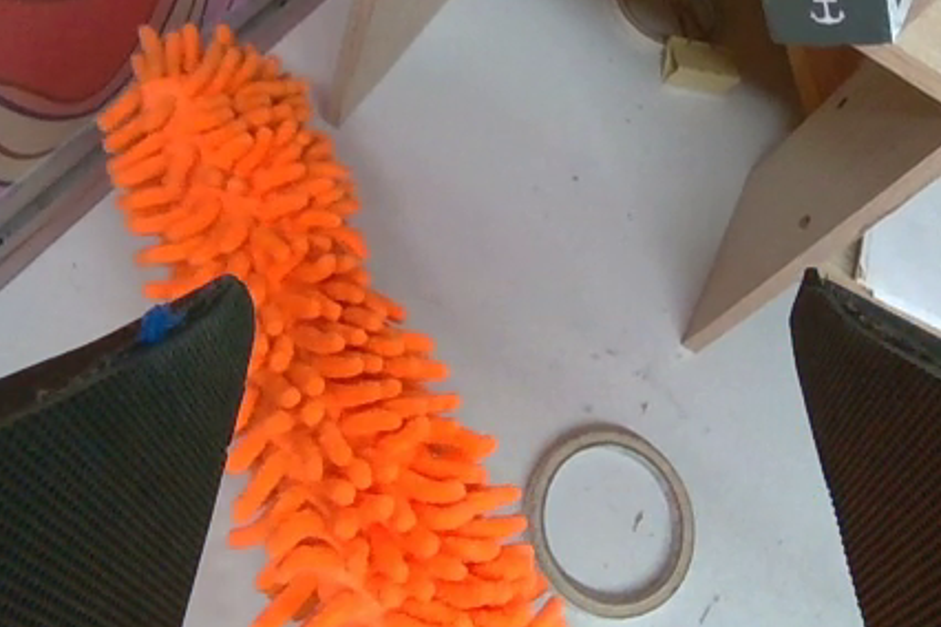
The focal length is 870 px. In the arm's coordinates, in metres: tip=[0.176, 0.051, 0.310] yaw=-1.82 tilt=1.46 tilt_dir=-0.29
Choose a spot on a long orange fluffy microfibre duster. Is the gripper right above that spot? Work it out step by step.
Long orange fluffy microfibre duster: pixel (400, 579)
Spot straight below the gripper: (363, 496)
Offset right in the picture ≈ 0.013 m
Offset up in the picture ≈ -0.023 m
Picture right, in the arm's axes = (cos(yaw), sin(yaw)) = (cos(-1.82), sin(-1.82)) = (-0.247, -0.969)
Picture up, in the arm's axes = (-sin(yaw), cos(yaw)) = (0.969, -0.247)
Move = offset right × picture right + offset up × picture up = 0.013 × (-0.247, -0.969) + (-0.023) × (0.969, -0.247) = (-0.025, -0.007) m
New position = tip + move = (0.176, 0.051) + (-0.025, -0.007) = (0.151, 0.044) m
Distance to move = √((-0.025)² + (-0.007)²) = 0.026 m
Lined up (within 0.02 m)? 0.026 ≥ 0.02, so no
